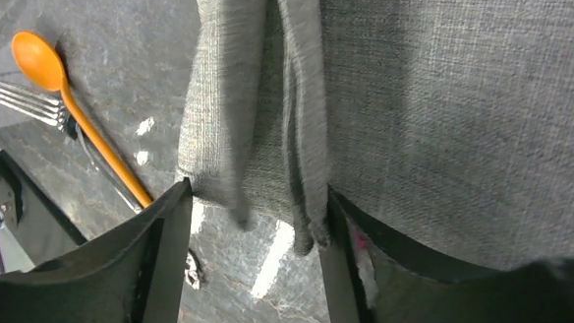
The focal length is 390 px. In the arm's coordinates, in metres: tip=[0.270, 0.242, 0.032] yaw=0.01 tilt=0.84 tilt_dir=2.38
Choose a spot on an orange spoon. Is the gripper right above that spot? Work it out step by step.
Orange spoon: pixel (37, 63)
Where the gripper would land: (267, 183)
Offset right in the picture: about -0.198 m
Offset up in the picture: about 0.034 m
Picture right, in the arm's axes = (cos(yaw), sin(yaw)) = (cos(0.01), sin(0.01)) = (1.000, 0.010)
Picture up, in the arm's axes = (-sin(yaw), cos(yaw)) = (-0.010, 1.000)
Move = offset right * picture right + offset up * picture up = -0.198 * (1.000, 0.010) + 0.034 * (-0.010, 1.000) = (-0.198, 0.032) m
Goal = tip + move = (0.270, 0.242) + (-0.198, 0.032) = (0.072, 0.274) m
Distance to move = sqrt((-0.198)^2 + 0.032^2) = 0.201 m
Lined up (within 0.02 m)? 0.201 >= 0.02, so no
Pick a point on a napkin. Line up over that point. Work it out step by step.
Napkin: pixel (418, 48)
Where the gripper would land: (267, 183)
Offset right in the picture: about 0.051 m
Offset up in the picture: about 0.054 m
Picture right, in the arm's axes = (cos(yaw), sin(yaw)) = (cos(0.01), sin(0.01)) = (1.000, 0.010)
Picture up, in the arm's axes = (-sin(yaw), cos(yaw)) = (-0.010, 1.000)
Move = offset right * picture right + offset up * picture up = 0.051 * (1.000, 0.010) + 0.054 * (-0.010, 1.000) = (0.050, 0.055) m
Goal = tip + move = (0.270, 0.242) + (0.050, 0.055) = (0.320, 0.297) m
Distance to move = sqrt(0.050^2 + 0.055^2) = 0.074 m
Already lined up (within 0.02 m)? 0.074 >= 0.02, so no
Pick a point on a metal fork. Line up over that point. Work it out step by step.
Metal fork: pixel (30, 105)
Where the gripper would land: (267, 183)
Offset right in the picture: about -0.255 m
Offset up in the picture: about -0.006 m (measured in the arm's xy plane; from this camera angle, the point appears above the landing spot)
Picture right, in the arm's axes = (cos(yaw), sin(yaw)) = (cos(0.01), sin(0.01)) = (1.000, 0.010)
Picture up, in the arm's axes = (-sin(yaw), cos(yaw)) = (-0.010, 1.000)
Move = offset right * picture right + offset up * picture up = -0.255 * (1.000, 0.010) + (-0.006) * (-0.010, 1.000) = (-0.255, -0.009) m
Goal = tip + move = (0.270, 0.242) + (-0.255, -0.009) = (0.015, 0.233) m
Distance to move = sqrt((-0.255)^2 + (-0.009)^2) = 0.255 m
Already lined up (within 0.02 m)? 0.255 >= 0.02, so no
